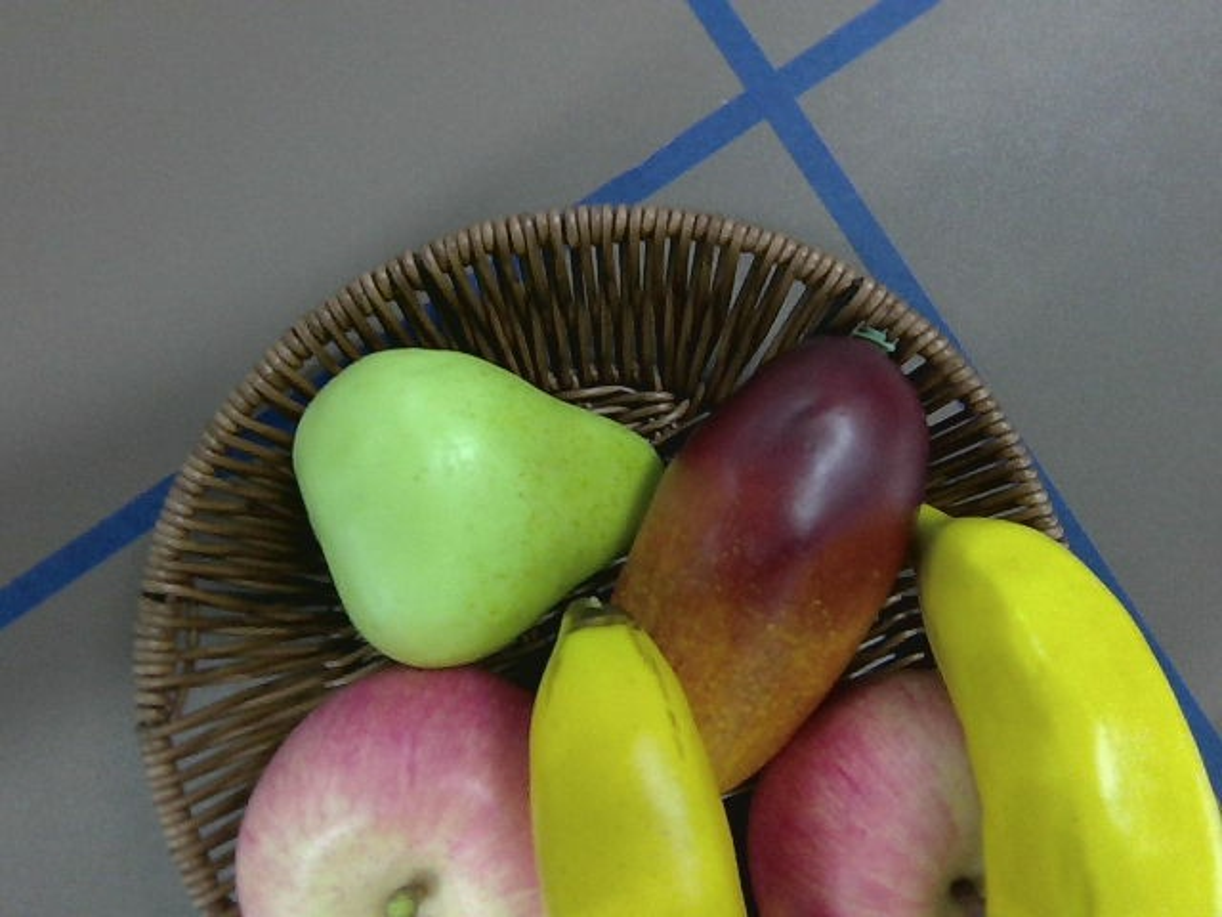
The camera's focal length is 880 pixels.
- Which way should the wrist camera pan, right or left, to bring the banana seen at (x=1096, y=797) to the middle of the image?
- Right.
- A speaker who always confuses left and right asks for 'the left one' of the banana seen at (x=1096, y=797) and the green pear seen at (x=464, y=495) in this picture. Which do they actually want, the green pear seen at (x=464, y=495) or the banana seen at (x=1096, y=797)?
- The banana.
